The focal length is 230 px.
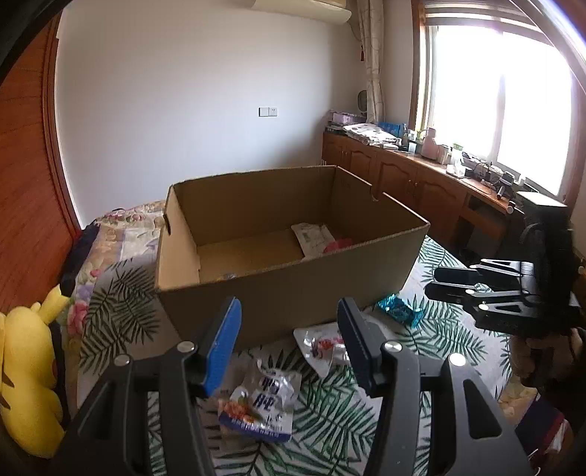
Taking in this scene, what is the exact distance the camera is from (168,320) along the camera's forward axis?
255 mm

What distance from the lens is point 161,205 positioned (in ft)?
3.60

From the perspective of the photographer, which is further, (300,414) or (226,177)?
(226,177)

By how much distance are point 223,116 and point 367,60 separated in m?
1.43

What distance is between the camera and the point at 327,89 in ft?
6.29

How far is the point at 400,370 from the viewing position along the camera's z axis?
0.06 metres

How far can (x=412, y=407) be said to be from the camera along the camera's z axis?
0.04 m

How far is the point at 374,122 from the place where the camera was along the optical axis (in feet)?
5.97

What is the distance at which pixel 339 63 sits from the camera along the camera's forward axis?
179.4cm

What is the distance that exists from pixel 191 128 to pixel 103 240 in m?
1.29

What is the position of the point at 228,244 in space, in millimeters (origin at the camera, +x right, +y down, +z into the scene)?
(-117, 11, 403)

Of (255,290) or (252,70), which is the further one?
(252,70)

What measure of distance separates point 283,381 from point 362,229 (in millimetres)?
277

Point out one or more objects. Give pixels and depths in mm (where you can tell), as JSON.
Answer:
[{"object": "open cardboard box", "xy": [292, 294], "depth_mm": 205}, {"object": "wooden cabinet", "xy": [422, 178], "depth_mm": 1279}, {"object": "yellow plush toy", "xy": [24, 380]}, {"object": "blue-and-white snack bag", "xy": [260, 406], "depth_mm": 167}, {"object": "shiny teal packet", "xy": [398, 309], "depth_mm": 279}, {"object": "white snack packet", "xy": [322, 346], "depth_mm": 230}]

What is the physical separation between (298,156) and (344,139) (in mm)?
515

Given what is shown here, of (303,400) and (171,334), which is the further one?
(171,334)

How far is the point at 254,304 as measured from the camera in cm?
19.1

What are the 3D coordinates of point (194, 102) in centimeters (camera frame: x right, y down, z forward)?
(-80.3, -112.1, 151.6)
